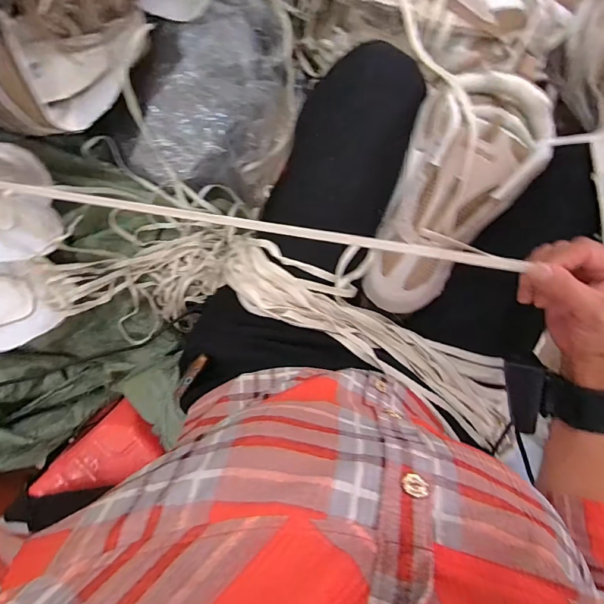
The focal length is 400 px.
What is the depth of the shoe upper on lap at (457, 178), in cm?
38.9
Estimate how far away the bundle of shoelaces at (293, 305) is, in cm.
41.4
